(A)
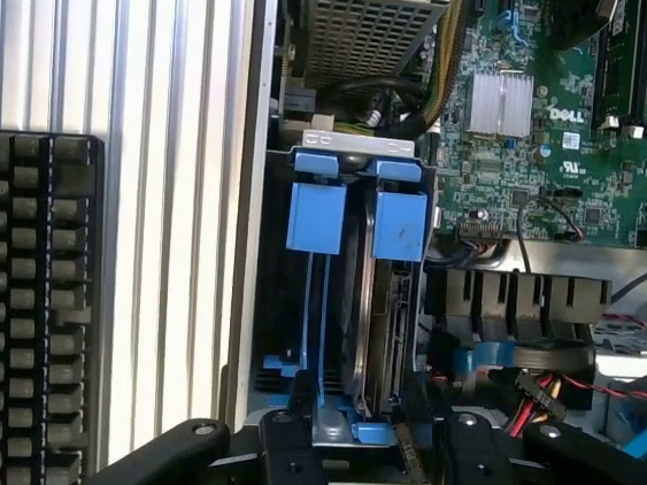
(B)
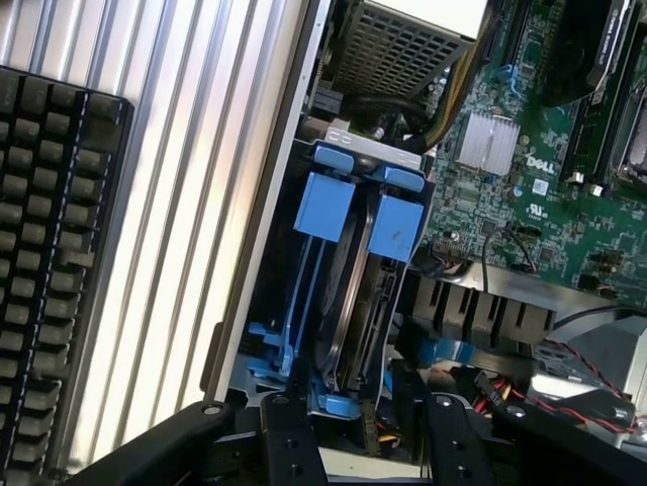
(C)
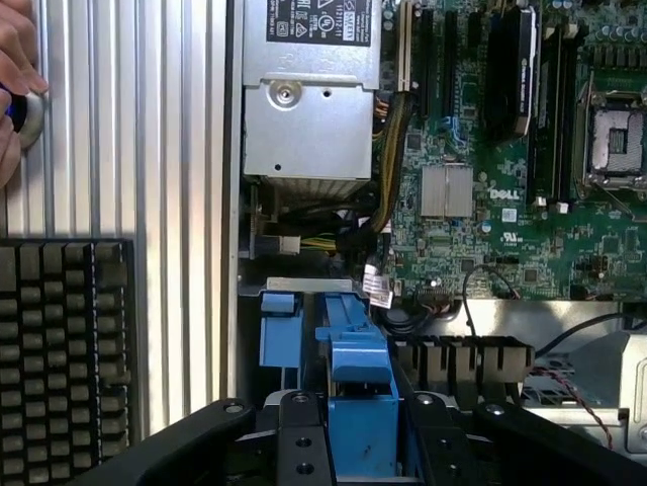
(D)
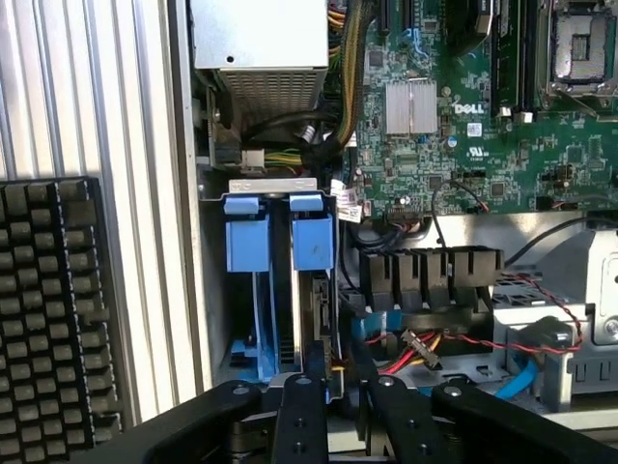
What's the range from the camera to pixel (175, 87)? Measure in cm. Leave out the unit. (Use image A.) 32.5
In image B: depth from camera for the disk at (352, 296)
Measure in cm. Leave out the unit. 18.6
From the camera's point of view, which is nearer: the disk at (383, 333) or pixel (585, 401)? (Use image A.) disk at (383, 333)
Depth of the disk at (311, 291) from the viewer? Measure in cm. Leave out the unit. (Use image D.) 20.8
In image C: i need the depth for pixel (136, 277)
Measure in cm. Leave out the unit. 36.1
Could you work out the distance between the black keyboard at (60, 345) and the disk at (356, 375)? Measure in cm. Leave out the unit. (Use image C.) 31.6
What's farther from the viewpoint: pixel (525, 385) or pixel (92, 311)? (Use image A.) pixel (92, 311)
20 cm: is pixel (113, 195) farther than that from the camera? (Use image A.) yes
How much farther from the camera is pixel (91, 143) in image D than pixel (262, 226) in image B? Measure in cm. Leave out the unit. 17.9
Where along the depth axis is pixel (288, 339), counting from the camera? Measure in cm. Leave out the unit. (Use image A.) 21.6
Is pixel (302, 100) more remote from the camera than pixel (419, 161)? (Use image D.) no
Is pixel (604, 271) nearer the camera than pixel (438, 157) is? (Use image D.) yes
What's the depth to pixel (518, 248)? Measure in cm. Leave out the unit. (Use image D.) 36.3
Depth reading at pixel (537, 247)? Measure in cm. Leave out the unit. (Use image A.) 33.9
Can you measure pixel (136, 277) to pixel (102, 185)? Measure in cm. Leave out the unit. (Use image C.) 8.8
